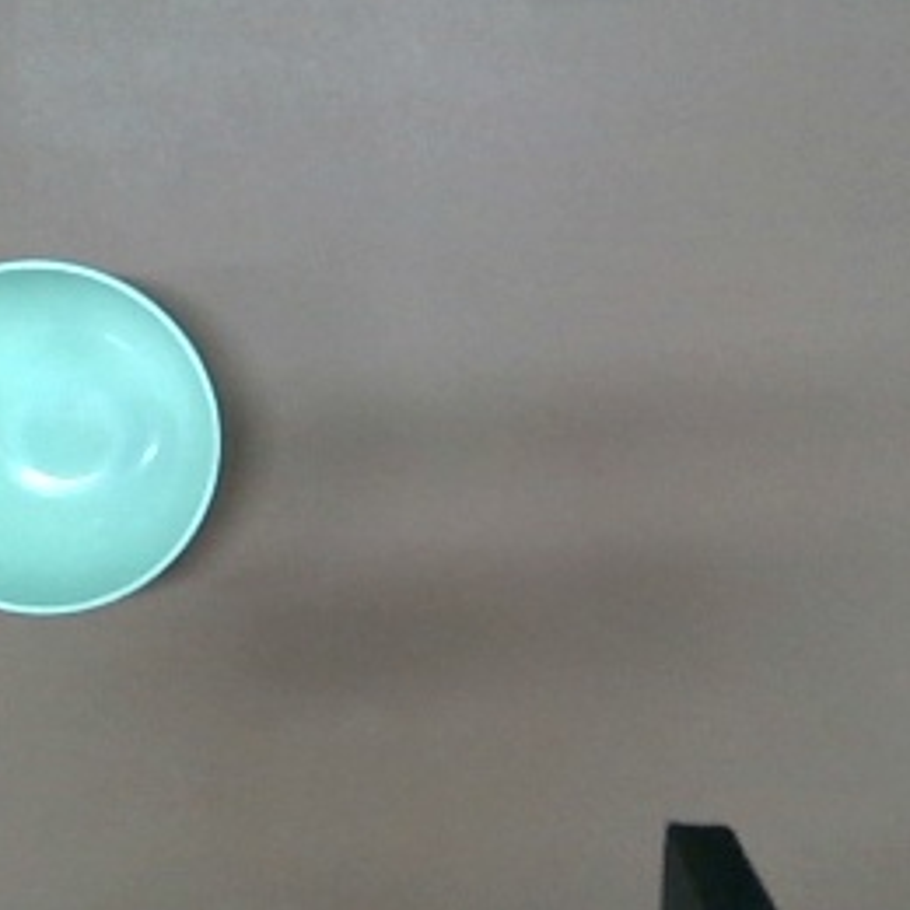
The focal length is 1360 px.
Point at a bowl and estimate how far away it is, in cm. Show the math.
Pixel: (43, 439)
Edges: (40, 260), (40, 614)
Size in the image = 614 - 260 = 354 px
Real size: about 13.5 cm
Depth = focal length * real size / size in the image = 1360 * 13.5 / 354 = 51.9 cm
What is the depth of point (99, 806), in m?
0.581
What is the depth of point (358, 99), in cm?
54.2
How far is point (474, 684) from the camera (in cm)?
57.3
